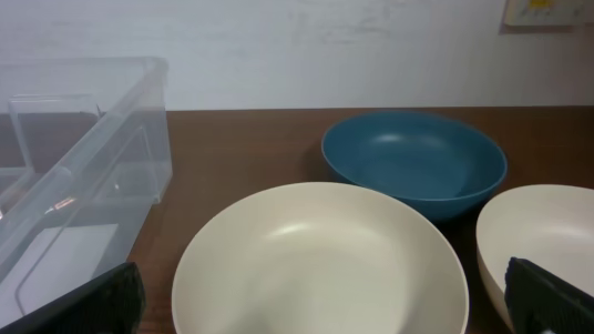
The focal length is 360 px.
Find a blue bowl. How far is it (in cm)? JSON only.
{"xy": [413, 155], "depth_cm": 47.9}
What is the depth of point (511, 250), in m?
0.321
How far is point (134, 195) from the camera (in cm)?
35.1
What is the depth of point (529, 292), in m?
0.080
